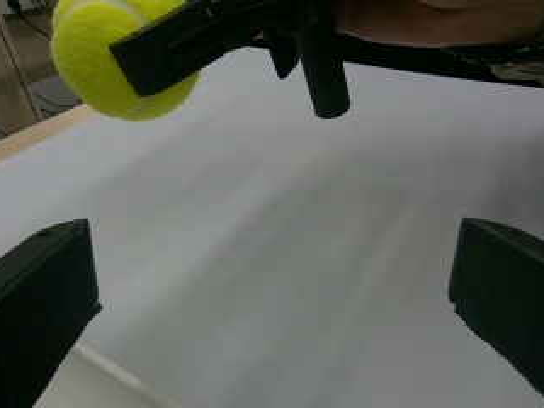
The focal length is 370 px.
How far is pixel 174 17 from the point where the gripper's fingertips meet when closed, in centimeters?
9.2

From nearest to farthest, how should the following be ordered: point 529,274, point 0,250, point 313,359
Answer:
point 529,274 → point 313,359 → point 0,250

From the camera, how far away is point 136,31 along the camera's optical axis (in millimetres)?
141

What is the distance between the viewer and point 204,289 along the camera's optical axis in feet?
0.852

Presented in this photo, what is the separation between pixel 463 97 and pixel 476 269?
53.5 centimetres

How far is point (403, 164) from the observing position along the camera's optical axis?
1.315 ft

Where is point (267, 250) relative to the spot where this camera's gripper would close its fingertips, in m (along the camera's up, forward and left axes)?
(-0.029, 0.179, 0.005)

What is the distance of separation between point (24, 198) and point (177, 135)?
0.179 m

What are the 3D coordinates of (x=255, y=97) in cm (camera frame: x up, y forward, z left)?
(15.3, 53.3, 2.4)

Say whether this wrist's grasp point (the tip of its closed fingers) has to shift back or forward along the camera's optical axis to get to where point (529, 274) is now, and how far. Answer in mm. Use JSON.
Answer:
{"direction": "back", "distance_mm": 36}

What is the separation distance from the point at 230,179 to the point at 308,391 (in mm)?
217

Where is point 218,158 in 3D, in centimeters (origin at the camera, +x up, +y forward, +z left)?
(4.9, 40.0, 5.9)

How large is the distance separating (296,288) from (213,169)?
0.172m

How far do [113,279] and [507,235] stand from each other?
25.1 cm

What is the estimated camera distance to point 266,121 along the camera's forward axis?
0.471 m

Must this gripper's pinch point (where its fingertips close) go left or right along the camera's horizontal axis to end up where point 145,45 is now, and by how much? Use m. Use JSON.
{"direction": "left", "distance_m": 0.050}

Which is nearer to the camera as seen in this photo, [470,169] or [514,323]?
[514,323]

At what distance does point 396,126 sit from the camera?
18.49 inches

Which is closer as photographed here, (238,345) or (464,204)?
(238,345)

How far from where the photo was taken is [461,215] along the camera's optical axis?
33.6cm

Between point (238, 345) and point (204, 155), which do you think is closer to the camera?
point (238, 345)

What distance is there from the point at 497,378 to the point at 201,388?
169 millimetres

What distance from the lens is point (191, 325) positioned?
23.7 cm

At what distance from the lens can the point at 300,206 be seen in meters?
0.339

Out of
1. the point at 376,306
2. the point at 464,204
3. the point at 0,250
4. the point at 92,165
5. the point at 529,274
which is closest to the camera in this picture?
the point at 529,274

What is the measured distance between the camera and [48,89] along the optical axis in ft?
3.728

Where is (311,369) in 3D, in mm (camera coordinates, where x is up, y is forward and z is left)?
(-97, 218, -23)
